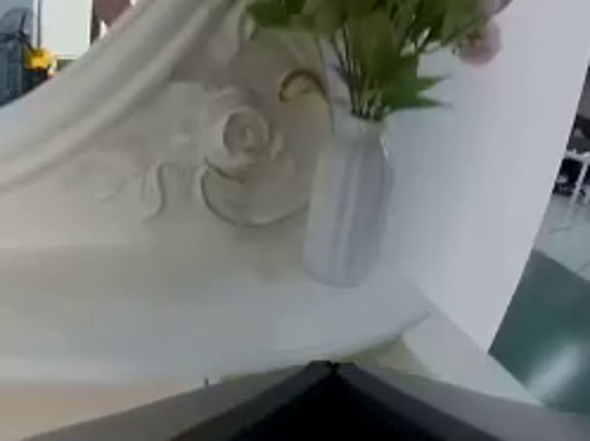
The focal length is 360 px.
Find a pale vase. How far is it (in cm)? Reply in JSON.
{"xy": [347, 202], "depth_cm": 24.4}
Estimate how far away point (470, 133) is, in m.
0.459
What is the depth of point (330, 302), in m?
0.251
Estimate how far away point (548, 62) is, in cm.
50.7
